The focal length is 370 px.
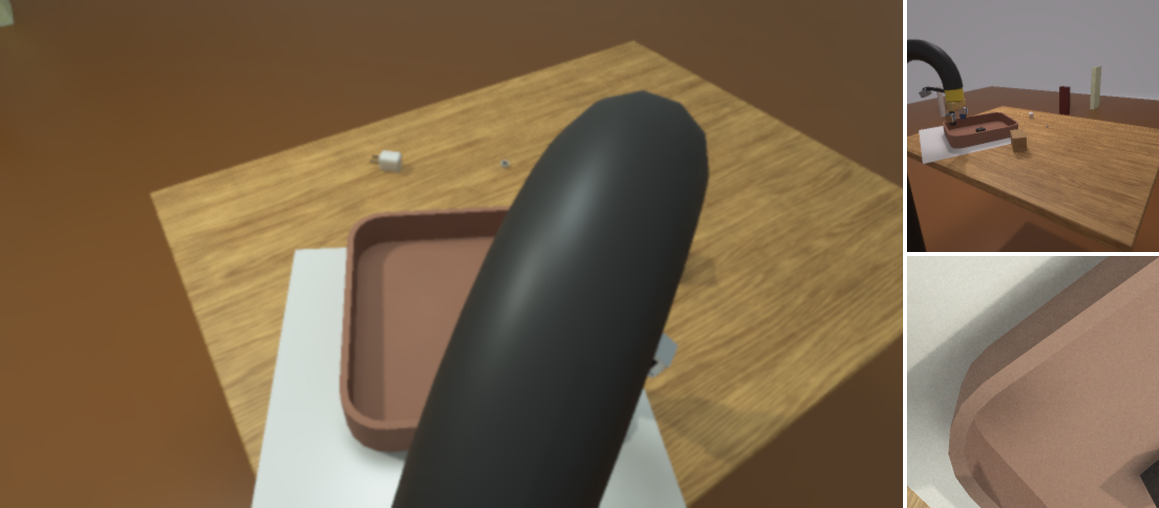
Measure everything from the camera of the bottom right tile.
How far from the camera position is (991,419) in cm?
22.4

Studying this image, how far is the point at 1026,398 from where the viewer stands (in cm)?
22.0

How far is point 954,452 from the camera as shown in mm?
176

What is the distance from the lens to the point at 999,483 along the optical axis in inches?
8.27

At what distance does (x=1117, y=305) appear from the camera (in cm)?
15.4

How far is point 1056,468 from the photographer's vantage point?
9.53 inches
